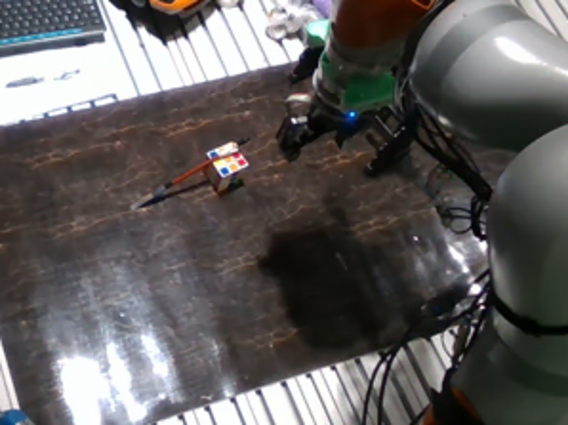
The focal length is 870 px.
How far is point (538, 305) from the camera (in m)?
0.772
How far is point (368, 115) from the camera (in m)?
1.268
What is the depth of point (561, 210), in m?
0.697
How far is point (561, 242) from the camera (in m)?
0.707
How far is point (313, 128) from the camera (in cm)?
125.1
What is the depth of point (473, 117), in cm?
84.4
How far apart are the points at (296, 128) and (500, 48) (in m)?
0.432
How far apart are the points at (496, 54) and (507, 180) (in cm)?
15.5
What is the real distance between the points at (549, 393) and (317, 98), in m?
0.526
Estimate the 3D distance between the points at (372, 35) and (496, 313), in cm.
36.5
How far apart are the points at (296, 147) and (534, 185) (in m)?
0.590
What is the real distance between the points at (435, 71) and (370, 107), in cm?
39.7
